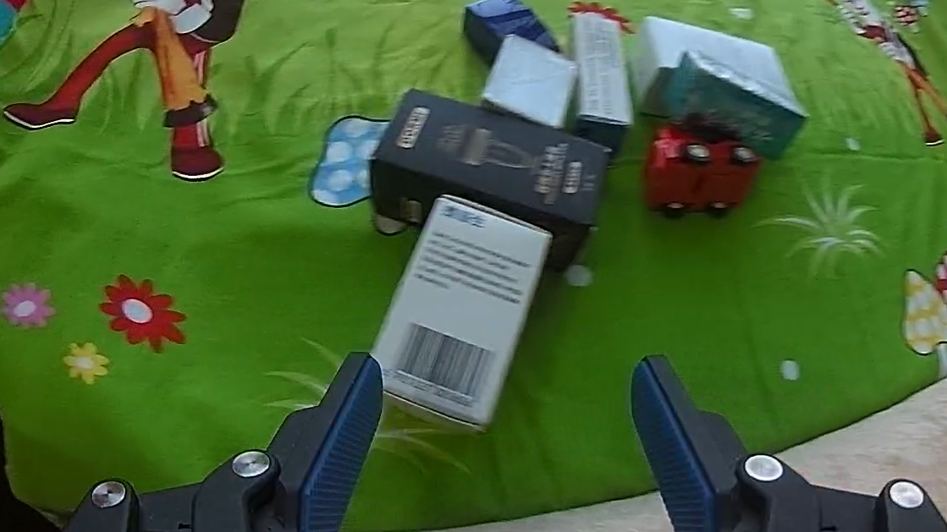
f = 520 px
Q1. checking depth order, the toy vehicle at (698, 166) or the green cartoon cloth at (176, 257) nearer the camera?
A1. The green cartoon cloth.

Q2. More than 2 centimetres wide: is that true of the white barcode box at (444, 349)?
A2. Yes.

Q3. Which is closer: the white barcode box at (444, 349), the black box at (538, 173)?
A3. The white barcode box.

